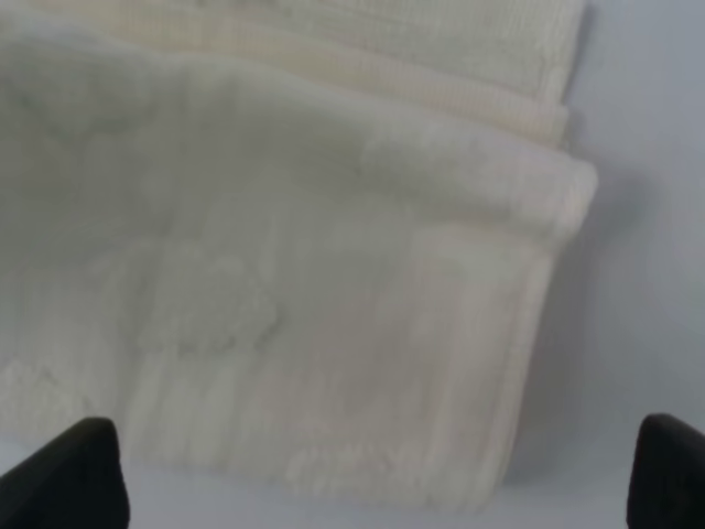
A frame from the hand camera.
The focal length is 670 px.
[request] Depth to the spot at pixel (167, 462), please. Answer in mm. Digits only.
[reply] 197
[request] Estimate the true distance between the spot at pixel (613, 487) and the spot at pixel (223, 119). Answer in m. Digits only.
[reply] 0.158
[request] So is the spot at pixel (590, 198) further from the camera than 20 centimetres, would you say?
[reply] nope
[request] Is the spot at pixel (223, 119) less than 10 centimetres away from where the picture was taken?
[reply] nope
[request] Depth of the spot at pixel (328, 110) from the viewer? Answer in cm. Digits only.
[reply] 16.8
